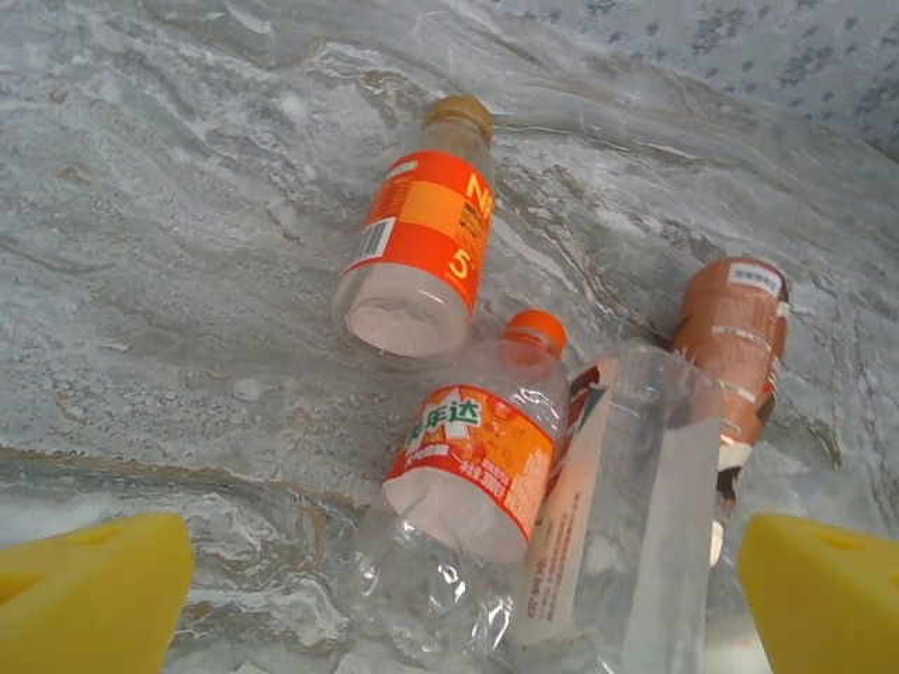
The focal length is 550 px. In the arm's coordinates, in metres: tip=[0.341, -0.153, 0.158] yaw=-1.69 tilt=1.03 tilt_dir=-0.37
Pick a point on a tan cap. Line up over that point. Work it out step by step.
Tan cap: at (461, 111)
Going straight down, the gripper lands at: (321, 608)
Gap right in the image ~ 0.036 m
Gap up in the image ~ 0.239 m
Image right, in the arm's axes = (cos(yaw), sin(yaw)) = (cos(-1.69), sin(-1.69)) = (-0.119, -0.993)
Image up, in the arm's axes = (-sin(yaw), cos(yaw)) = (0.993, -0.119)
Move = gap right * image right + gap up * image up = 0.036 * (-0.119, -0.993) + 0.239 * (0.993, -0.119) = (0.233, -0.064) m
New position = tip + move = (0.341, -0.153) + (0.233, -0.064) = (0.574, -0.217) m
Length of the move = sqrt(0.233**2 + (-0.064)**2) = 0.242 m
Already lined up (within 0.02 m)? 0.242 >= 0.02, so no
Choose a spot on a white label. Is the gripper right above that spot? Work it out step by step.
White label: at (562, 548)
Going straight down, the gripper lands at: (321, 608)
Gap right in the image ~ 0.079 m
Gap up in the image ~ 0.020 m
Image right, in the arm's axes = (cos(yaw), sin(yaw)) = (cos(-1.69), sin(-1.69)) = (-0.119, -0.993)
Image up, in the arm's axes = (-sin(yaw), cos(yaw)) = (0.993, -0.119)
Move = gap right * image right + gap up * image up = 0.079 * (-0.119, -0.993) + 0.020 * (0.993, -0.119) = (0.010, -0.081) m
New position = tip + move = (0.341, -0.153) + (0.010, -0.081) = (0.351, -0.234) m
Length of the move = sqrt(0.010**2 + (-0.081)**2) = 0.082 m
Lined up (within 0.02 m)? 0.082 >= 0.02, so no
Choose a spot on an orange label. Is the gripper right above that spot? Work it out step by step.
Orange label: at (471, 462)
Going straight down, the gripper lands at: (321, 608)
Gap right in the image ~ 0.038 m
Gap up in the image ~ 0.044 m
Image right, in the arm's axes = (cos(yaw), sin(yaw)) = (cos(-1.69), sin(-1.69)) = (-0.119, -0.993)
Image up, in the arm's axes = (-sin(yaw), cos(yaw)) = (0.993, -0.119)
Move = gap right * image right + gap up * image up = 0.038 * (-0.119, -0.993) + 0.044 * (0.993, -0.119) = (0.039, -0.043) m
New position = tip + move = (0.341, -0.153) + (0.039, -0.043) = (0.380, -0.196) m
Length of the move = sqrt(0.039**2 + (-0.043)**2) = 0.058 m
Lined up (within 0.02 m)? 0.058 >= 0.02, so no
